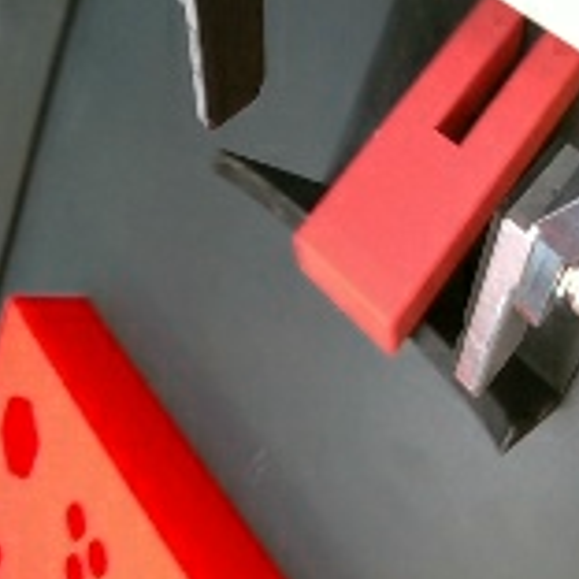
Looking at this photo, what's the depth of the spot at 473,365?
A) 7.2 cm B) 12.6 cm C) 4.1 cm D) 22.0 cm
B
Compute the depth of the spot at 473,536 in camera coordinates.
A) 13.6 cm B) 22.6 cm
B
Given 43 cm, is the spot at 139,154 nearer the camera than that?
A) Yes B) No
A
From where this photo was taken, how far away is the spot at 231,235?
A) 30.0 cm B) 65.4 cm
A
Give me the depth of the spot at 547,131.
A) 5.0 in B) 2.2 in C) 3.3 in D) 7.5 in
D
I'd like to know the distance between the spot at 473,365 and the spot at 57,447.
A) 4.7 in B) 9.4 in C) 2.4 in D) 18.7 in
B
